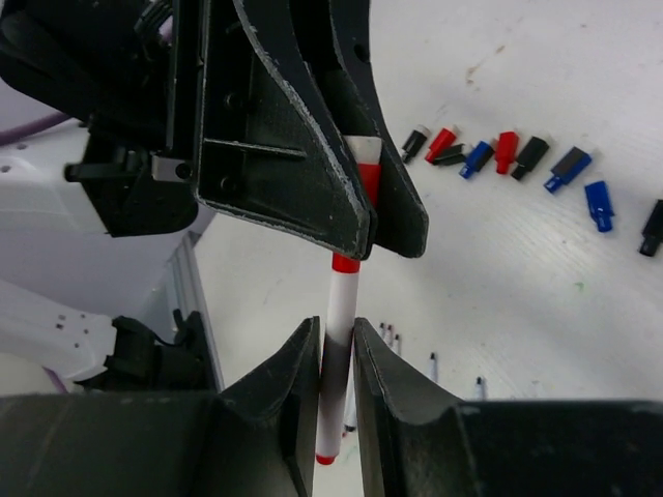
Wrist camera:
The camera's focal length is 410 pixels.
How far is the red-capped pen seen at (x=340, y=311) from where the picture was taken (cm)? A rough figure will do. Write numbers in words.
thirteen centimetres
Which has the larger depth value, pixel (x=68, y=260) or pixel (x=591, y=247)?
pixel (x=68, y=260)
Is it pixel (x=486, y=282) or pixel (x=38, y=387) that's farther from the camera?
pixel (x=38, y=387)
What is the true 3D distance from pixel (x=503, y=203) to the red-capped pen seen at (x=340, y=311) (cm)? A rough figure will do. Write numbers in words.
twenty-four centimetres
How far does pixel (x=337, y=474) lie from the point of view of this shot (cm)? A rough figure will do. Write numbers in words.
thirty-six centimetres
